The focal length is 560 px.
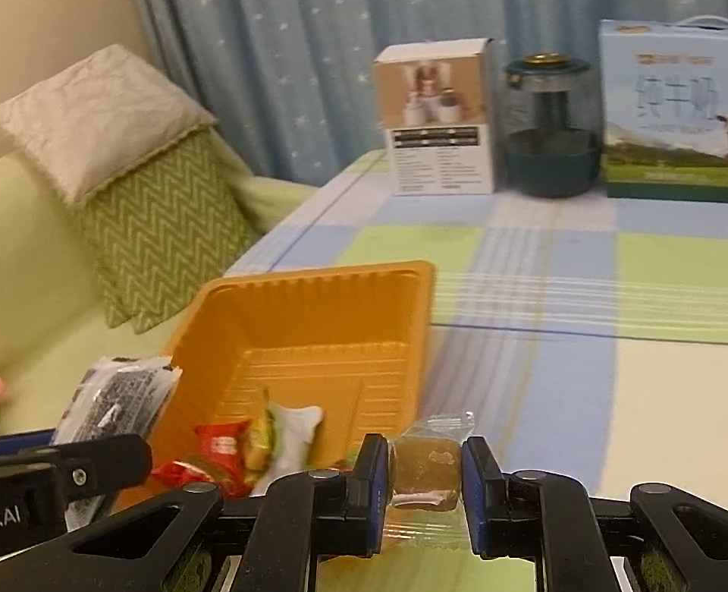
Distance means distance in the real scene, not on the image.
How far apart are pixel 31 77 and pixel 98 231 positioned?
55.6cm

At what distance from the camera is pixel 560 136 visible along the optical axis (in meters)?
0.619

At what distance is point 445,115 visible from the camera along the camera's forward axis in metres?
0.664

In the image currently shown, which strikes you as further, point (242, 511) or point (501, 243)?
point (501, 243)

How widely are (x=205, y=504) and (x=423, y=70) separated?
64.0cm

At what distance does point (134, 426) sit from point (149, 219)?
1.136m

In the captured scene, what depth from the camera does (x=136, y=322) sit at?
1.257 m

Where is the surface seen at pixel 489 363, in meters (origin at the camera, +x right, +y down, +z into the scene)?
(0.100, 0.054, 0.447)

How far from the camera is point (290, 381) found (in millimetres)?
479

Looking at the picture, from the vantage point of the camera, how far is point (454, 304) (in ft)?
1.717

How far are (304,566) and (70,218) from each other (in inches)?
54.25

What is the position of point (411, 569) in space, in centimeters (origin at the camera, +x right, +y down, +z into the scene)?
(2.6, 16.3, 31.2)

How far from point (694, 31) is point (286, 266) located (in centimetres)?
53.9

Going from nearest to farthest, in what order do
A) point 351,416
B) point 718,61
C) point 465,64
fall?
1. point 351,416
2. point 718,61
3. point 465,64

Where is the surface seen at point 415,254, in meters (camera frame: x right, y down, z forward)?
(0.055, -0.044, 0.609)

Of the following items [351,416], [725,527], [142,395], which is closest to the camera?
[725,527]

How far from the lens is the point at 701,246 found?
1.673ft

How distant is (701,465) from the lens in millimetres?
315

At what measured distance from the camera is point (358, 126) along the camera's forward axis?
128.3 cm

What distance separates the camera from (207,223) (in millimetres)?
1313

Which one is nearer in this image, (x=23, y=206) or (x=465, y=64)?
(x=465, y=64)

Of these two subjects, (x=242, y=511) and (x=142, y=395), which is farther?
(x=142, y=395)

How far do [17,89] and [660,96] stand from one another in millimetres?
1490
